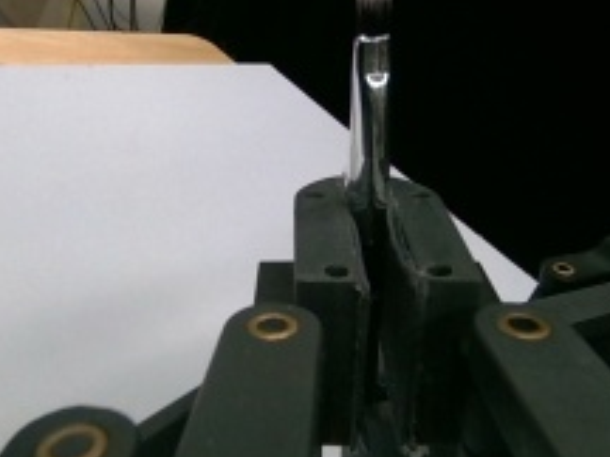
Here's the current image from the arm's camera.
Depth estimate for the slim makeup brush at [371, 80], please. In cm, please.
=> 9.2 cm
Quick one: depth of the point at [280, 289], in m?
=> 0.093 m
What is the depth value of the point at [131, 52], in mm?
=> 556 mm
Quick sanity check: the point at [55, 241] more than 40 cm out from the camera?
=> no
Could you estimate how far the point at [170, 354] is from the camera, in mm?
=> 284 mm
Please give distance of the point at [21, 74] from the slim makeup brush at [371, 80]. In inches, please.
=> 15.6 in
